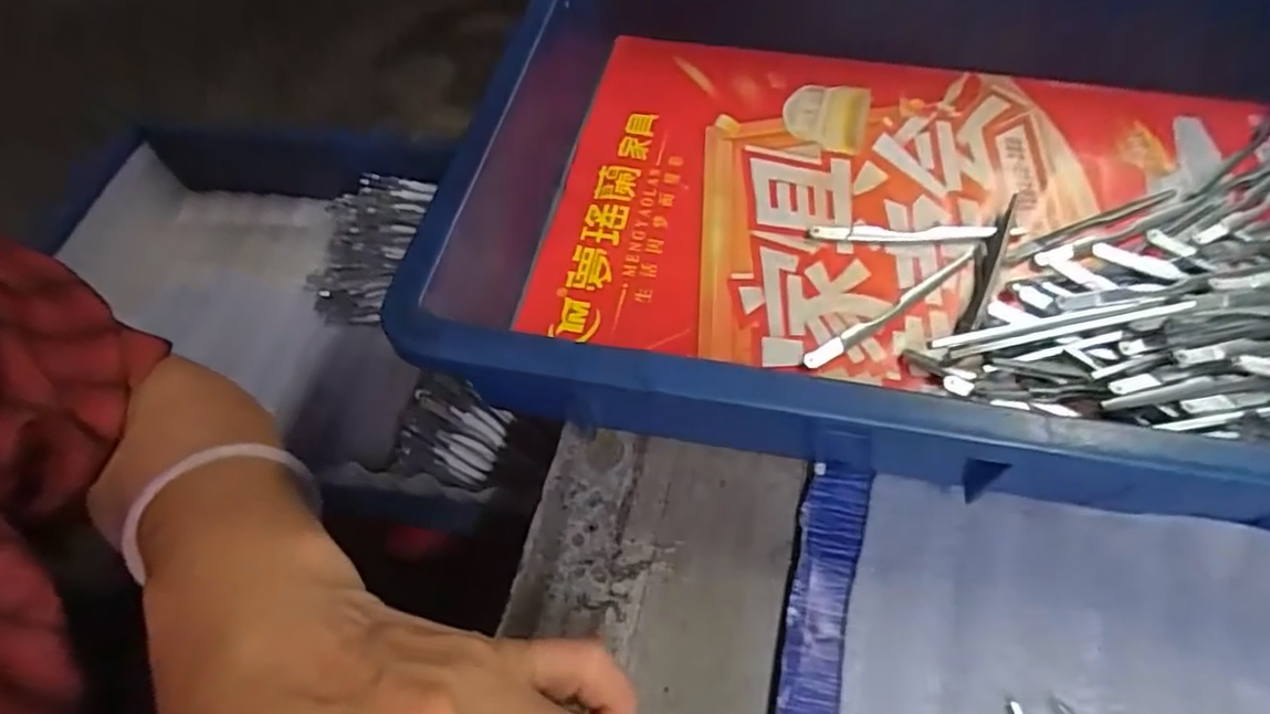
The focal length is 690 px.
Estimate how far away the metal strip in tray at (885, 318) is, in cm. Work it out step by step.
Opposite edges: (802, 368), (973, 260)
Real size ≈ 9.2 cm
Size in pixels = √((973 − 802)² + (368 − 260)²) = 202 px
Distance from the camera = focal length × real size / size in pixels = 690 × 9.2 / 202 = 31.4 cm
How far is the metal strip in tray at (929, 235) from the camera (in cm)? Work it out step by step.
Opposite edges: (806, 233), (1026, 233)
Real size ≈ 10.6 cm
Size in pixels = 1026 − 806 = 220 px
Distance from the camera = focal length × real size / size in pixels = 690 × 10.6 / 220 = 33.2 cm
